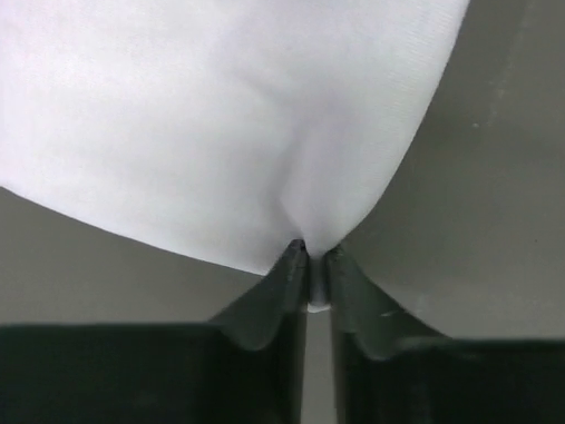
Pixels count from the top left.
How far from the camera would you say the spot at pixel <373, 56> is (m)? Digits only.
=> 0.114
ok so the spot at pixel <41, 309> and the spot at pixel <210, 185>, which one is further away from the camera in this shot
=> spot at pixel <41, 309>
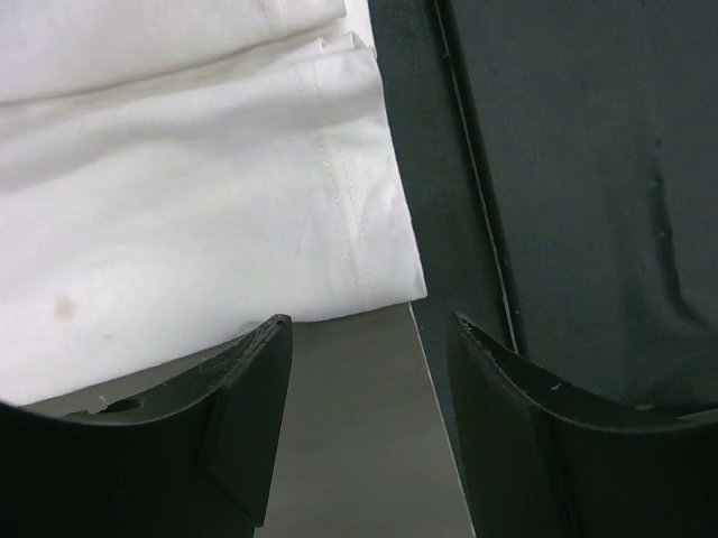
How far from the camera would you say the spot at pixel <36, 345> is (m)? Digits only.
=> 0.186
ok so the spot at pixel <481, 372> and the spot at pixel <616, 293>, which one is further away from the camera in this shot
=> spot at pixel <616, 293>
